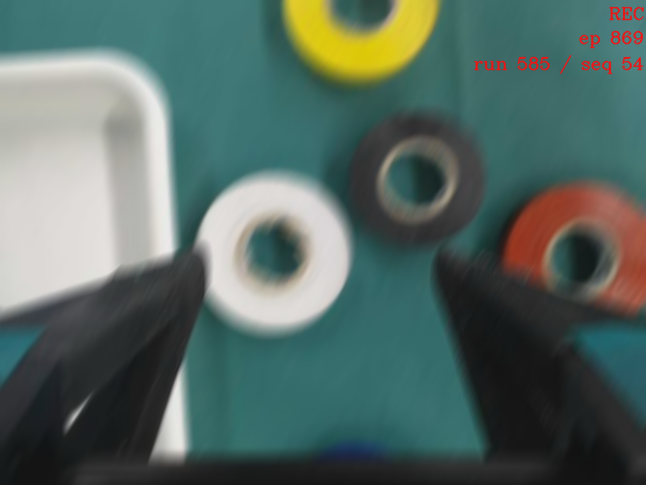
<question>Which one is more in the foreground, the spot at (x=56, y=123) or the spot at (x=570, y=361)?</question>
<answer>The spot at (x=570, y=361) is closest.</answer>
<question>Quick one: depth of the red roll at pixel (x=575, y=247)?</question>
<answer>Depth: 334 millimeters.</answer>
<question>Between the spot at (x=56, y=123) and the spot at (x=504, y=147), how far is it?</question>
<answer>~236 millimeters</answer>
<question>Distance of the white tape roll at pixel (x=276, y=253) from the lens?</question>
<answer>It's roughly 341 millimeters from the lens.</answer>
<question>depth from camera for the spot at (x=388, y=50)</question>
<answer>I'd say 318 millimeters.</answer>
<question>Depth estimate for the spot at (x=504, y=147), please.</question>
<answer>Approximately 336 millimeters.</answer>
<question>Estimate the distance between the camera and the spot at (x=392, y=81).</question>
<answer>About 336 millimeters.</answer>
